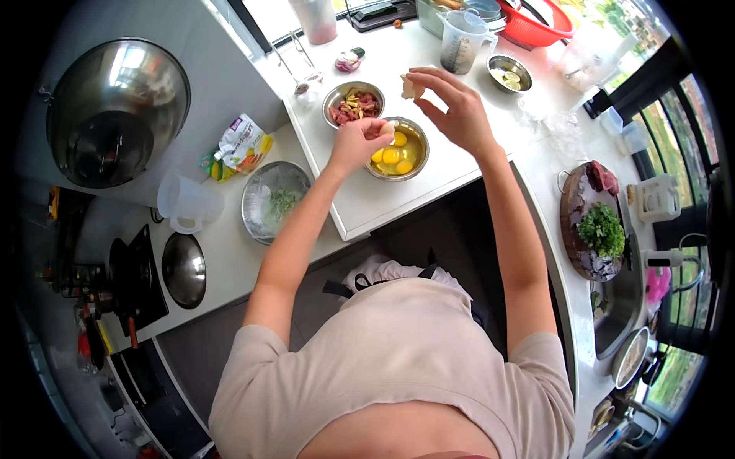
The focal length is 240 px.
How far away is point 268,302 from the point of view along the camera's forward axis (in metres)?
0.294

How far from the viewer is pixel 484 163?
26.8cm

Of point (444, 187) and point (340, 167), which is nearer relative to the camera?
point (340, 167)

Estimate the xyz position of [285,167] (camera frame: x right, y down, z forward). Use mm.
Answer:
(-216, -159, 572)

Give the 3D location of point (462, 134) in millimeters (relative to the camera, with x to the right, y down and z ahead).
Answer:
(114, -113, 253)

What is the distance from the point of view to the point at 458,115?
0.774 feet

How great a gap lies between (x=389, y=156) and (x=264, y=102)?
374 millimetres

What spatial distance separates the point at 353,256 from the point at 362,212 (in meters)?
0.786

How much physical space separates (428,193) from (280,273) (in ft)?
1.122

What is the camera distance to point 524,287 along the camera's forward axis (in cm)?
27.5

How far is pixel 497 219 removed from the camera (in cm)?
29.8

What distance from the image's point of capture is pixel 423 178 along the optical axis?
0.511m

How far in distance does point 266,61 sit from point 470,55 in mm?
619

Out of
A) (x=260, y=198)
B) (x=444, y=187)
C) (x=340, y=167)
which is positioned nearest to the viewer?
(x=340, y=167)

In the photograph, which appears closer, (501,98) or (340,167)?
(340,167)

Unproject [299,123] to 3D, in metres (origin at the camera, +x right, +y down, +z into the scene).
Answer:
(-0.175, -0.269, 0.542)

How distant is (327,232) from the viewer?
23.89 inches

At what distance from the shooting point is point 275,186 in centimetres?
61.0

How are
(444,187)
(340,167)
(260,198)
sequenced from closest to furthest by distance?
(340,167) → (444,187) → (260,198)

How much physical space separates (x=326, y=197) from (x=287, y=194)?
293 millimetres

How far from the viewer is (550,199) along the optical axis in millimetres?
465

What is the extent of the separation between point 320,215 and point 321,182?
0.171 ft
